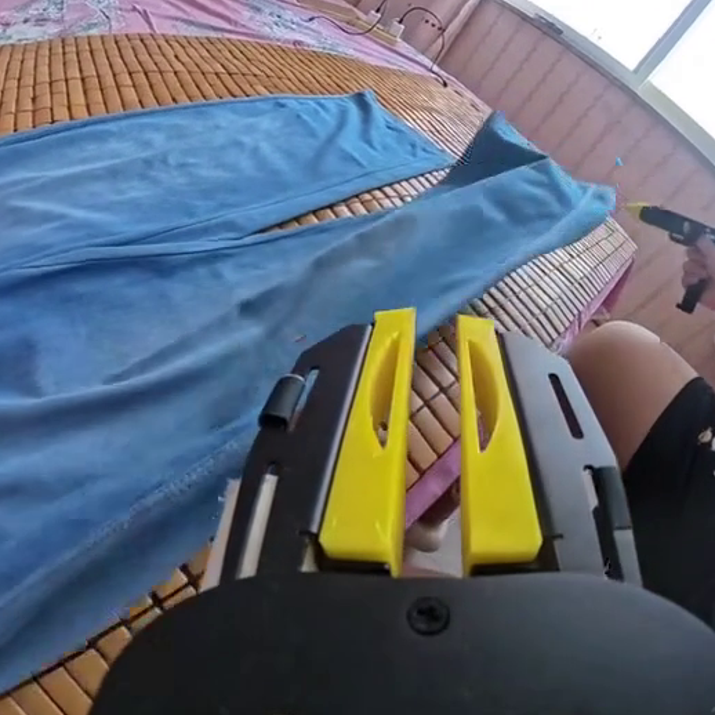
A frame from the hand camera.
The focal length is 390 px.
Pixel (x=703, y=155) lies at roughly 4.0 ft from the camera.
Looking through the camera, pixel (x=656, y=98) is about 4.1 ft away.
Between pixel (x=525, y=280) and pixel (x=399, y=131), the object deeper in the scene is pixel (x=399, y=131).
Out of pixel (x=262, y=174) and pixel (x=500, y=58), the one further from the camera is pixel (x=500, y=58).
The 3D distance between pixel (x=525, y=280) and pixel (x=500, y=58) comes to 5.8 ft.
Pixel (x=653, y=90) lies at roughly 4.1 ft from the camera.
